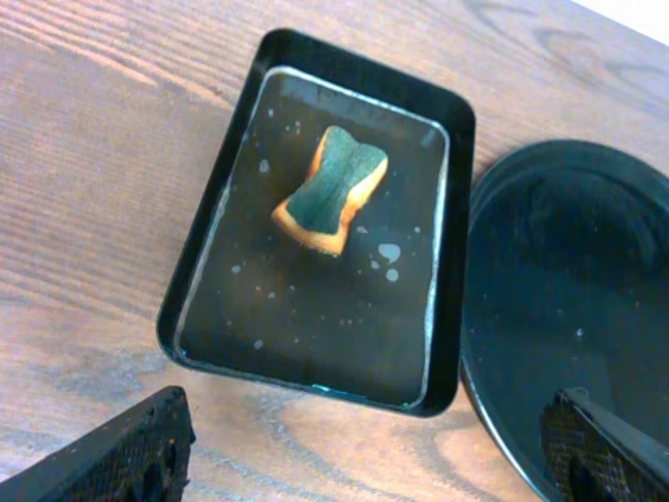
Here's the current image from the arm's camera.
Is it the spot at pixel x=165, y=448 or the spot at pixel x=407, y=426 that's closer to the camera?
The spot at pixel x=165, y=448.

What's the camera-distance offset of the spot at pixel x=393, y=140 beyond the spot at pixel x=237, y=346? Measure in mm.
94 mm.

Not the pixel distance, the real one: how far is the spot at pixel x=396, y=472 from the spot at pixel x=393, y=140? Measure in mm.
260 mm.

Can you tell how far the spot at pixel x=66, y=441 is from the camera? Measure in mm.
259 mm.

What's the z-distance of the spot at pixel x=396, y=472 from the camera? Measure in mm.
294 mm.

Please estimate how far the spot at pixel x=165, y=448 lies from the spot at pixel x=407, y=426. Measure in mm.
246 mm.

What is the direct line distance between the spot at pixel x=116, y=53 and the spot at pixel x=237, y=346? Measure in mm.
242 mm.

